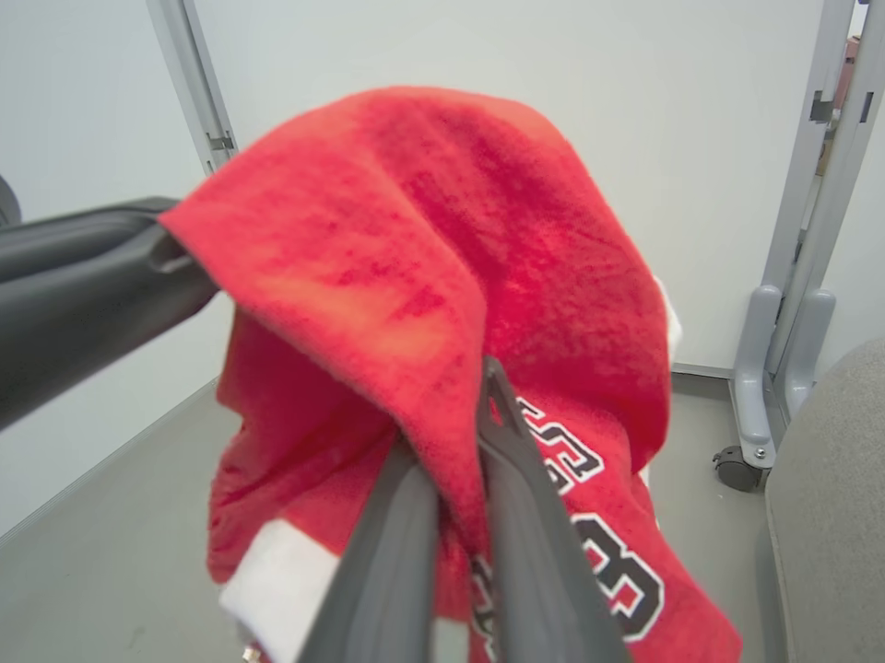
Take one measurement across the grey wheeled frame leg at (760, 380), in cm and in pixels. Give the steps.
Real size ≈ 29.4 cm
Edges: (738, 488), (779, 289)
Size in pixels = √((779 - 738)² + (488 - 289)²) = 203 px
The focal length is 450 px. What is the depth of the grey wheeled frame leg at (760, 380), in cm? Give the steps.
Depth = focal length × real size / size in pixels = 450 × 29.4 / 203 = 65.2 cm
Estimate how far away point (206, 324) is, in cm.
86.3
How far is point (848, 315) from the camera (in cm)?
63.6
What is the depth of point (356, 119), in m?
0.089
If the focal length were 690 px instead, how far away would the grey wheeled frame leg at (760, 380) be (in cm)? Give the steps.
Depth = focal length × real size / size in pixels = 690 × 29.4 / 203 = 99.9 cm
